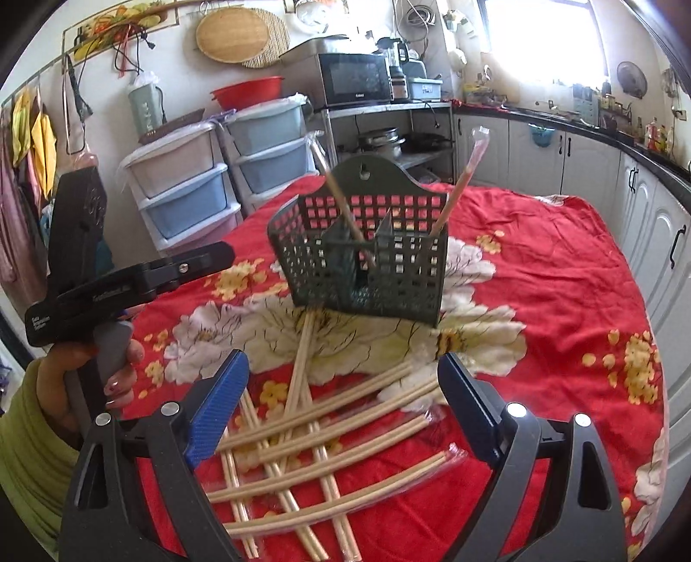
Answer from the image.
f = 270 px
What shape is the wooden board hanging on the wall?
The wooden board is round.
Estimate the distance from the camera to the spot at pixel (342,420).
19.7 centimeters
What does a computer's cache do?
A cache keeps often-used data close at hand so that it can be reached faster.
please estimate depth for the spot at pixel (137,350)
15.0 centimeters
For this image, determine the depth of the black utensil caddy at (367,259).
24.1 centimeters
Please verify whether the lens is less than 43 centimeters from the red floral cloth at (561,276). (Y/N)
Y
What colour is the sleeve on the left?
The sleeve is green.
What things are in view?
In view are chopsticks, a dark plastic basket, a flowered cloth, stacked storage bins, a microwave, kitchen cabinets and a hand holding a device.
